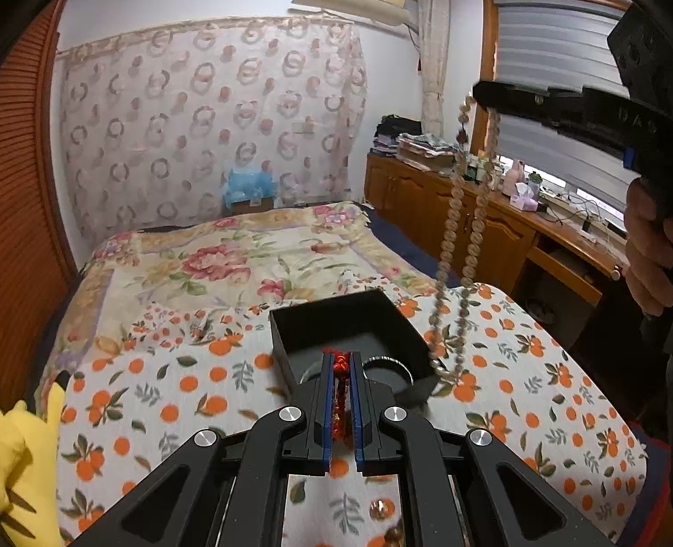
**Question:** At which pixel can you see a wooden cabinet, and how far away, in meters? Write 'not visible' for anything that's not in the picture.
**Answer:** (500, 241), 1.24 meters

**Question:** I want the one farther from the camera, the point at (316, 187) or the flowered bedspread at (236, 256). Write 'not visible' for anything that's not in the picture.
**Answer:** The point at (316, 187), I'd say.

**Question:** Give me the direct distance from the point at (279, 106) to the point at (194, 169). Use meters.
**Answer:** 0.74 meters or so.

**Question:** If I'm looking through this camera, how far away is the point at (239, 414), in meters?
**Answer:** 0.22 meters or so.

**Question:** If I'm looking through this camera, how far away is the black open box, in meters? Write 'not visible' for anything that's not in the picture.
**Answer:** 0.32 meters.

